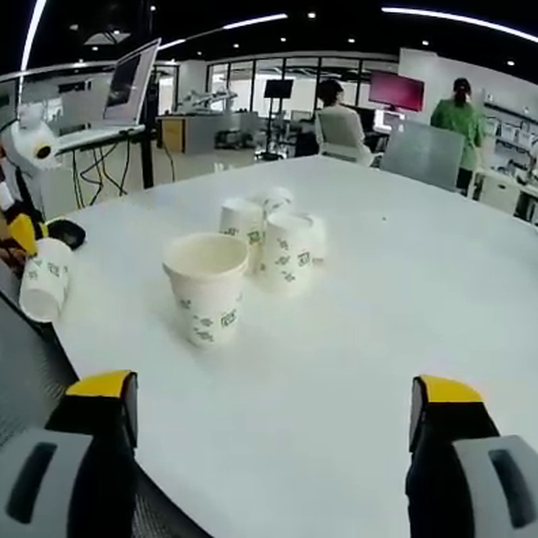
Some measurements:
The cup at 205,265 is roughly 5.7 centimeters across.
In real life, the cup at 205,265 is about 10.4 centimeters long.
